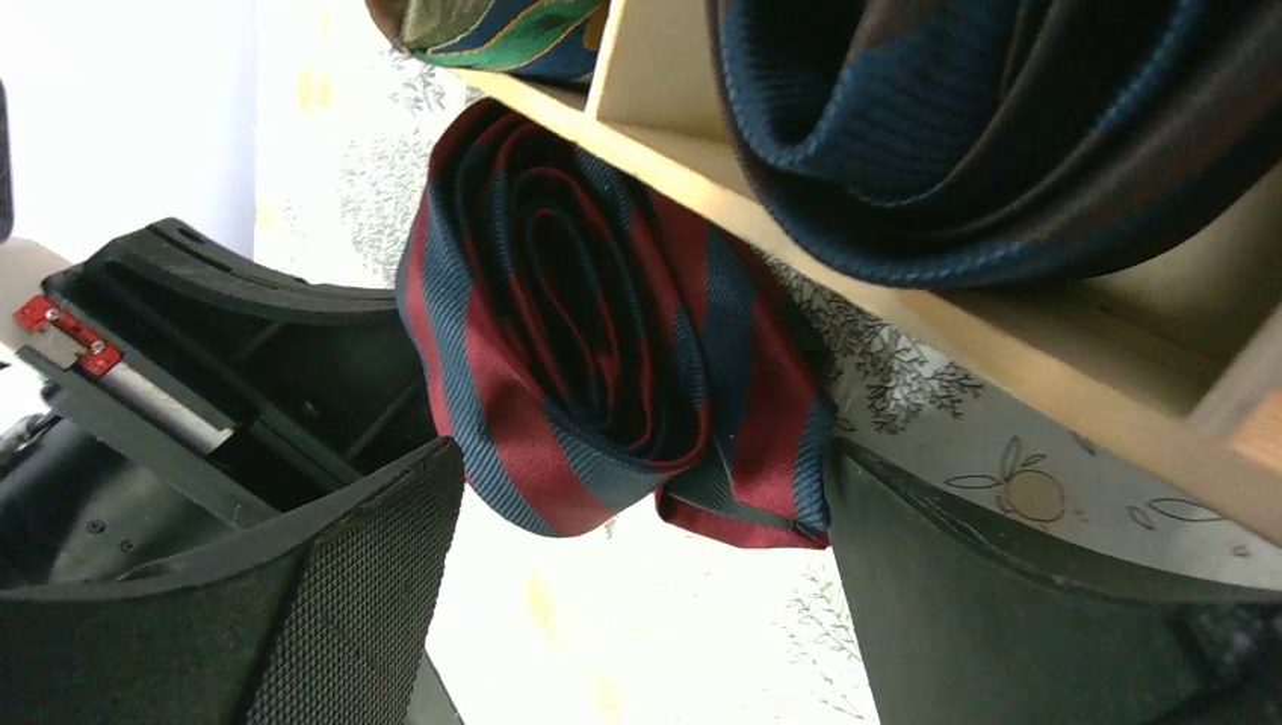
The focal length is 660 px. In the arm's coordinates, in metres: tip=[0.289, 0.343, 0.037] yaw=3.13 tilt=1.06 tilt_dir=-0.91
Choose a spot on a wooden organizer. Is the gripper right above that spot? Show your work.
Wooden organizer: at (1190, 343)
Going straight down, the gripper lands at: (643, 450)
Gap right in the picture ≈ 0.091 m
Gap up in the picture ≈ 0.028 m
Picture right, in the arm's axes = (cos(yaw), sin(yaw)) = (cos(3.13), sin(3.13)) = (-1.000, 0.012)
Picture up, in the arm's axes = (-sin(yaw), cos(yaw)) = (-0.012, -1.000)
Move = gap right × picture right + gap up × picture up = 0.091 × (-1.000, 0.012) + 0.028 × (-0.012, -1.000) = (-0.091, -0.027) m
New position = tip + move = (0.289, 0.343) + (-0.091, -0.027) = (0.198, 0.316) m
Distance to move = √((-0.091)² + (-0.027)²) = 0.095 m
Lined up (within 0.02 m)? 0.095 ≥ 0.02, so no
